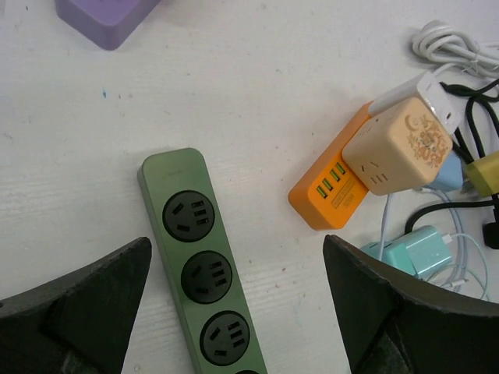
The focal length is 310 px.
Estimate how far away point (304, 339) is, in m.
0.269
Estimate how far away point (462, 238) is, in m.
0.376
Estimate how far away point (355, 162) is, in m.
0.262
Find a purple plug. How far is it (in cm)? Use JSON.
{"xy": [106, 21], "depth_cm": 20.8}
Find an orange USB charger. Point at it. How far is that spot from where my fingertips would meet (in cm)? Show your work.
Where the fingertips would meet: at (237, 239), depth ~ 14.8 cm
Orange USB charger: at (328, 194), depth ~ 26.4 cm
Ahead = object depth - fingertip depth = 26.4 - 14.8 = 11.6 cm
Right of the fingertips ~ 7.2 cm
Down from the fingertips ~ -2.0 cm
Distance = sqrt(ahead**2 + right**2 + down**2) = sqrt(11.6**2 + 7.2**2 + (-2.0)**2) = 13.8 cm
